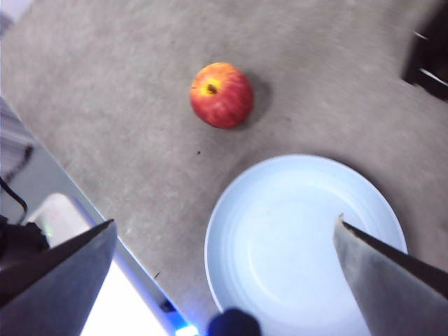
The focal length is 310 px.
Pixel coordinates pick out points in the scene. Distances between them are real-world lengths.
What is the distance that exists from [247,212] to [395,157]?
6.68 inches

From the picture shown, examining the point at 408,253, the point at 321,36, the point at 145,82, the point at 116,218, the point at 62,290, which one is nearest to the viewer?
the point at 62,290

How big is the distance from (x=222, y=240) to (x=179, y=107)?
0.621 ft

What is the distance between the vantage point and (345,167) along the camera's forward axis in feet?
1.065

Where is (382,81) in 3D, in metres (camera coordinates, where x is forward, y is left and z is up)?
(0.353, -0.170, 0.095)

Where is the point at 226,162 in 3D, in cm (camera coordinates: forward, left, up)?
(39.0, 0.4, 0.5)

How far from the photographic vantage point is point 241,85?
350mm

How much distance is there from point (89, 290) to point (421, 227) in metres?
0.312

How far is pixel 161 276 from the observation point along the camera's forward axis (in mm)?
383

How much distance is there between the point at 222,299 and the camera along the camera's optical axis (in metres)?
0.328

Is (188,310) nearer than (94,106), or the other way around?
(188,310)

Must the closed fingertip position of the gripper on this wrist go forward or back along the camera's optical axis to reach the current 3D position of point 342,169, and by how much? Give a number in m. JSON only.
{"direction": "forward", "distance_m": 0.193}

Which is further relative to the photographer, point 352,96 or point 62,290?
point 352,96

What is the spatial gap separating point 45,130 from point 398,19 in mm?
513

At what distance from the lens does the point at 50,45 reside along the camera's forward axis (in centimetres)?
54.5

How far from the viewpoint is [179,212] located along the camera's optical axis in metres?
0.395

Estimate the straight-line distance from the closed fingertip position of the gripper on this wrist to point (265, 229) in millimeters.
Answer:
231

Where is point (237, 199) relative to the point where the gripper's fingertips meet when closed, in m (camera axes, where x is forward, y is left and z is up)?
(0.228, -0.009, -0.012)

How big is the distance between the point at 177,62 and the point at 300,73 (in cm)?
17.6

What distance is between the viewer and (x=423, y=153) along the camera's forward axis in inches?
12.75

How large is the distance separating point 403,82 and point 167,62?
305mm

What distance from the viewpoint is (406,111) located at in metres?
0.338

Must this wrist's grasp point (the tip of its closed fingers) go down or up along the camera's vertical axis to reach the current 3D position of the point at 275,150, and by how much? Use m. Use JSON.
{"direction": "up", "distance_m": 0.045}

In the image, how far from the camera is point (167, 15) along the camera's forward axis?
0.476 m

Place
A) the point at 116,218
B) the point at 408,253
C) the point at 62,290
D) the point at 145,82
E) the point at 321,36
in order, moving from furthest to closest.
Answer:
the point at 145,82
the point at 116,218
the point at 321,36
the point at 408,253
the point at 62,290

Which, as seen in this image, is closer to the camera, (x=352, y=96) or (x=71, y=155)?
(x=352, y=96)

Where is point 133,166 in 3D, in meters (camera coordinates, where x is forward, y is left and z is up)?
(0.430, 0.131, 0.000)
